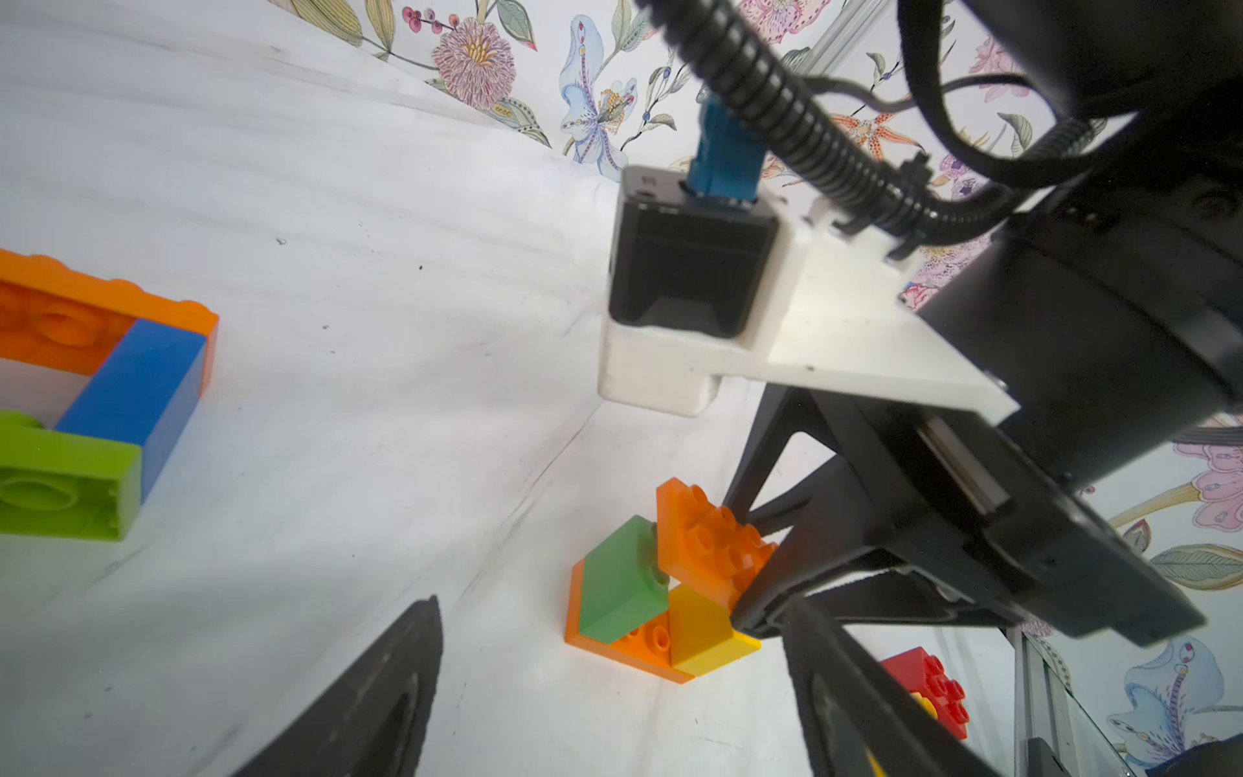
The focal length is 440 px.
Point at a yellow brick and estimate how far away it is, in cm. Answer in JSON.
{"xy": [705, 640], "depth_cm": 17.1}
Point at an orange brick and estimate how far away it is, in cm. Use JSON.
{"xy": [709, 551], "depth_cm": 14.1}
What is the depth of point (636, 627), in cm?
16.2
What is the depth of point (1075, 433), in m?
0.089
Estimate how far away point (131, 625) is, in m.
0.110
